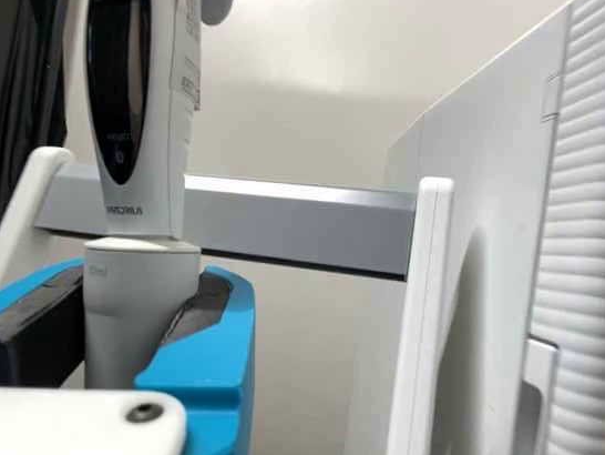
Figure out whether pixel (472, 402) or pixel (311, 395) is nearer the camera. pixel (472, 402)
Is it the case that pixel (22, 110) lies farther from the camera than pixel (283, 208)? Return a boolean. True
Say the depth of pixel (523, 42). (in centimetres) Number only. 27
Quick one: depth of pixel (305, 233) in centimetres? Number only. 29
what's the real distance pixel (22, 110) to pixel (283, 208)
(in centimetres) Number only. 111
